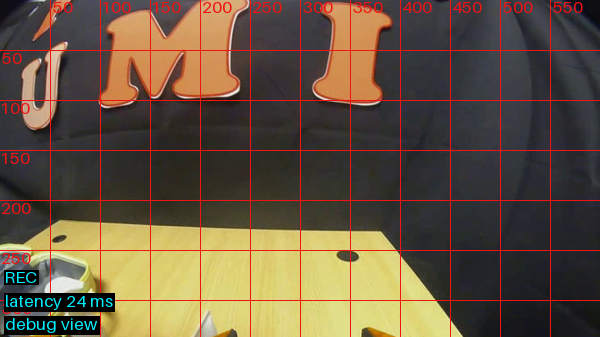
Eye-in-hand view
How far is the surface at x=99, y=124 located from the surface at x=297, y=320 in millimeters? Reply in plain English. Somewhere around 700 mm.
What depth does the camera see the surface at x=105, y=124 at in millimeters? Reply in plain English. Depth: 529 mm.
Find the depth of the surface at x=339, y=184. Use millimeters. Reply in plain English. 660 mm from the camera.
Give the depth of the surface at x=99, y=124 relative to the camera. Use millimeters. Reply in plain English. It's roughly 526 mm from the lens.
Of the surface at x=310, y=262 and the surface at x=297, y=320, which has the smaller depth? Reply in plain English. The surface at x=297, y=320 is the nearer one.
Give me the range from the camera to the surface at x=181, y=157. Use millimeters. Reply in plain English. That's 591 mm.
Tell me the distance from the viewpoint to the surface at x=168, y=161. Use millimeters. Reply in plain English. Depth: 591 mm.
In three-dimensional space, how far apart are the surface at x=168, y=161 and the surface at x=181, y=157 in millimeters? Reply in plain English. Best guess: 38 mm.
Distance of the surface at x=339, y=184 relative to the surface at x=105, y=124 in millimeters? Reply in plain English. I get 648 mm.
